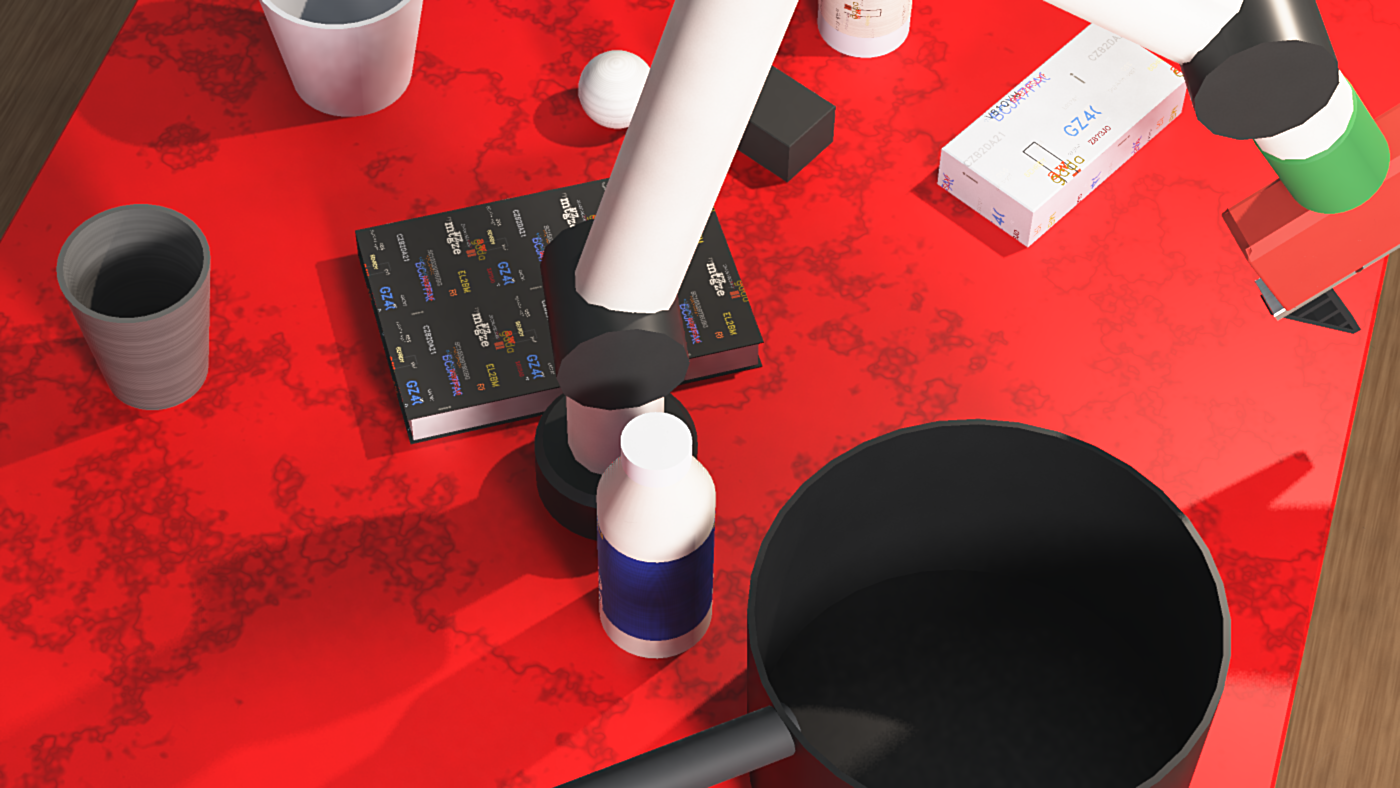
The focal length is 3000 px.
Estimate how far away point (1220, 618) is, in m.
1.247
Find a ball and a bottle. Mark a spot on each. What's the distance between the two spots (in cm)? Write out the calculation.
Ball: at (612, 87), depth ≈ 151.7 cm
Bottle: at (656, 540), depth ≈ 128.4 cm
Gap in the image plane ≈ 21.9 cm
Depth gap = 151.7 − 128.4 = 23.3 cm
Straight-line distance = √(gap in the image plane² + depth gap²) = √(21.9² + 23.3²) = 32.0 cm
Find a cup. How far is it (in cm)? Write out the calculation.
Position in the image: (140, 282)
Edge pixels: (133, 204), (133, 406)
Apparent size = 406 − 204 = 202 px
Actual size ≈ 9.7 cm
Distance from the camera = focal length × actual size ÷ apparent size = 3000 × 9.7 ÷ 202 = 144.1 cm
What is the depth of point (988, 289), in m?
1.489
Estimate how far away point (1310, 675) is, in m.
2.145
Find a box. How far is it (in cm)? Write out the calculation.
Position in the image: (1061, 132)
Edge pixels: (1020, 83), (1104, 179)
Apparent size = √((1104 − 1020)² + (179 − 83)²) = 128 px
Actual size ≈ 6.5 cm
Distance from the camera = focal length × actual size ÷ apparent size = 3000 × 6.5 ÷ 128 = 152.3 cm
